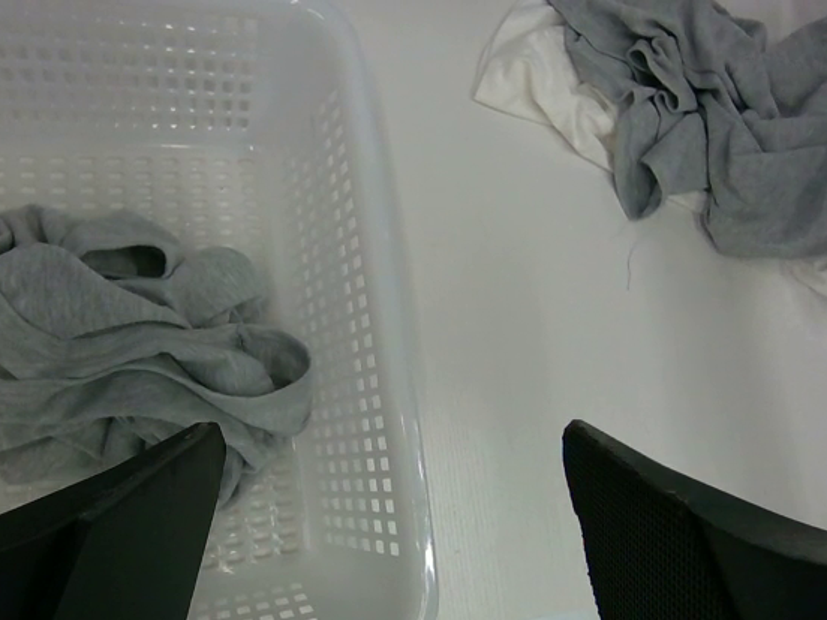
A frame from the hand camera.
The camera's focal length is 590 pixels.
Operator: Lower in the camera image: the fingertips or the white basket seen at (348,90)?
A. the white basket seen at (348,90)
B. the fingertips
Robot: B. the fingertips
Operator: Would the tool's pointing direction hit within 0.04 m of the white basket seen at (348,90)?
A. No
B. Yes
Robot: B. Yes
